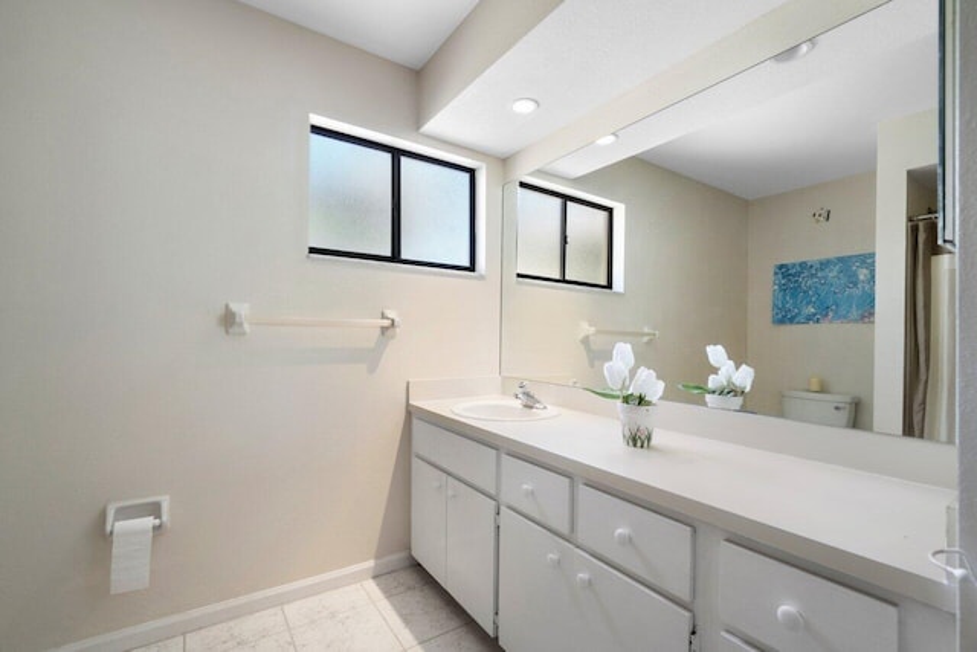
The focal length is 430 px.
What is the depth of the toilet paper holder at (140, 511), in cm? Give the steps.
Edge pixels: (104, 519), (169, 510)
True size ≈ 23.8 cm
Size in the image = √((169 - 104)² + (519 - 510)²) = 66 px
Distance from the camera = focal length × true size / size in the image = 430 × 23.8 / 66 = 155.1 cm
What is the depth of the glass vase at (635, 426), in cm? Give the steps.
Edge pixels: (637, 405), (637, 448)
True size ≈ 13.4 cm
Size in the image = 448 - 405 = 43 px
Distance from the camera = focal length × true size / size in the image = 430 × 13.4 / 43 = 134.0 cm
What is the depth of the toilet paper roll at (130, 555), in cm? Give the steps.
Edge pixels: (134, 518), (130, 591)
True size ≈ 24.3 cm
Size in the image = √((134 - 130)² + (591 - 518)²) = 73 px
Distance from the camera = focal length × true size / size in the image = 430 × 24.3 / 73 = 143.1 cm
